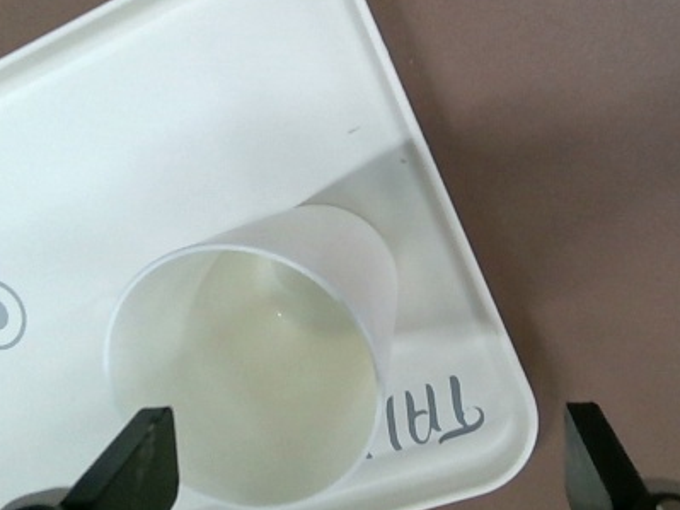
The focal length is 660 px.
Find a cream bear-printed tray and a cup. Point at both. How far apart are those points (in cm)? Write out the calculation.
Cream bear-printed tray: pixel (225, 96), depth ≈ 24.3 cm
Cup: pixel (256, 330), depth ≈ 24.6 cm
Difference in the image plane ≈ 8.7 cm
Depth difference = 24.6 − 24.3 = 0.3 cm
Distance = √(difference in the image plane² + depth difference²) = √(8.7² + 0.3²) = 8.7 cm
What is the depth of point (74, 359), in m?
0.276
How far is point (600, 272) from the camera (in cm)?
23.7
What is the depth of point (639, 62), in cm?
22.1
